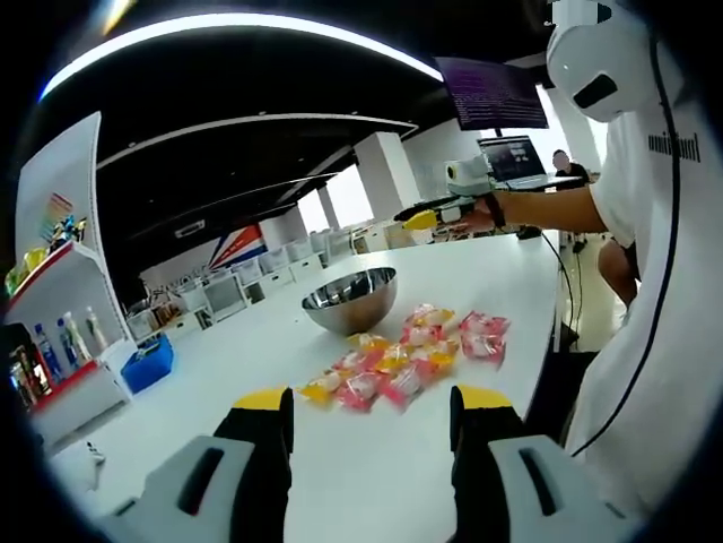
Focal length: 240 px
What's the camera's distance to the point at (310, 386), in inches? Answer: About 11.7 inches.
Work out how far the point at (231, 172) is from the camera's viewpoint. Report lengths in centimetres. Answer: About 349.0 centimetres.
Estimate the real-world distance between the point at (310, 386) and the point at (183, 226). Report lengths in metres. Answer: About 6.656 metres.
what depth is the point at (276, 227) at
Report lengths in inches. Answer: About 238.8 inches.
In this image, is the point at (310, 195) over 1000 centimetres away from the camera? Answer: No.
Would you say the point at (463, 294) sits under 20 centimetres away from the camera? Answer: No.
